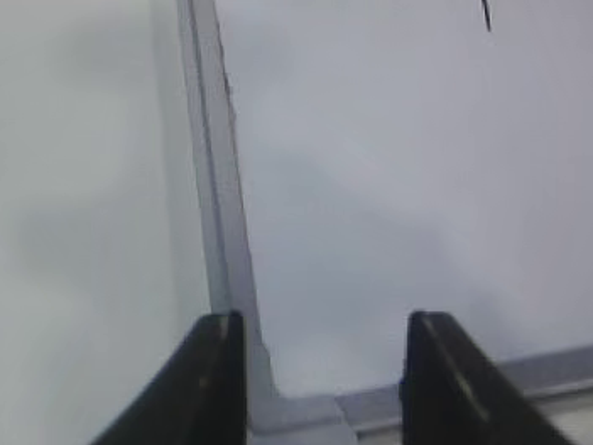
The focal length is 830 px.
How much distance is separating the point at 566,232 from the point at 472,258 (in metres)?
0.039

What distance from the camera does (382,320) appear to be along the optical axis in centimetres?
32.7

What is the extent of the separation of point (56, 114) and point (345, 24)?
0.466 feet

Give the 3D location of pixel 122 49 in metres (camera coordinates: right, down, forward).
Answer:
(-0.084, -0.083, 0.398)

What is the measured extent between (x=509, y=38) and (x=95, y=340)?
223mm

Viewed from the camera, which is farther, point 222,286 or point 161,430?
point 222,286

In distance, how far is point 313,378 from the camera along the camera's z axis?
32.2cm

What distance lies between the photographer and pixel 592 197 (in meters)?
0.337

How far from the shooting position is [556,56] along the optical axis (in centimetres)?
36.5

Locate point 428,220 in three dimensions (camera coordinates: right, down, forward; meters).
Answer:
(0.054, -0.001, 0.341)

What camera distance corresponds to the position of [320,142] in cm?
36.2

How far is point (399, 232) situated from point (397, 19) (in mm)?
109

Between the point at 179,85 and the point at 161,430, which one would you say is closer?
the point at 161,430

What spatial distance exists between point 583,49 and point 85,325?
24.6 centimetres

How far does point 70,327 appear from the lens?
1.130ft

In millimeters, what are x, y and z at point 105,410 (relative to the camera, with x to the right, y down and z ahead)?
(-73, 72, 328)

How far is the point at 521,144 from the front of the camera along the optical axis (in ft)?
1.149

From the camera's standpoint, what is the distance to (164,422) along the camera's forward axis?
0.089 m

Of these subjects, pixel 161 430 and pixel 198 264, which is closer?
pixel 161 430

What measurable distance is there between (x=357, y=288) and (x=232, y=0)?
16.0 centimetres

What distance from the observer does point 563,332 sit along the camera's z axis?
12.46 inches
